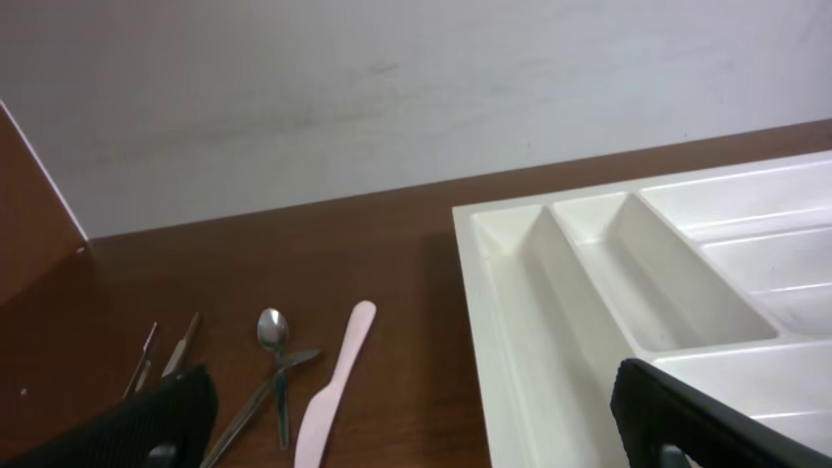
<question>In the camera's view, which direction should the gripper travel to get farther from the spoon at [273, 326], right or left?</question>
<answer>right</answer>
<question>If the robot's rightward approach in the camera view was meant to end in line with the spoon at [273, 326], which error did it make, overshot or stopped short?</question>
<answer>overshot</answer>
